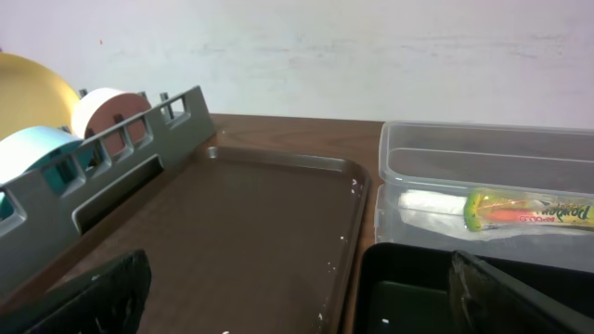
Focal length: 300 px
[request] How far should the hand move laterally to line up with the black tray seen at (403, 302)? Tell me briefly.
[reply] Maybe 96 millimeters to the right.
[request] In the gripper frame, how far must I translate up or down so I'm aligned with the black tray seen at (403, 302)? Tell me briefly.
[reply] Nudge it 149 millimeters down.
